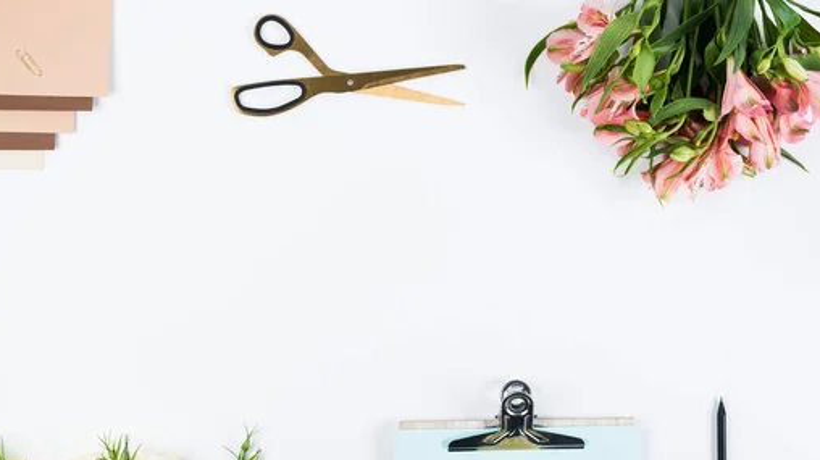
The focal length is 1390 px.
### What's the real length of the gold scissors at (326, 81), longest dimension? Answer in centimetres.
19.8 cm

### What's the real length of the scissors blade at (397, 76), longest dimension? Answer in centimetres.
9.6 cm

### Range to the gold scissors at (326, 81)? Answer in centimetres.
118.4 cm

### how far away is the scissors blade at (397, 76) from the camera in this shot
Answer in centimetres.
118.6 cm

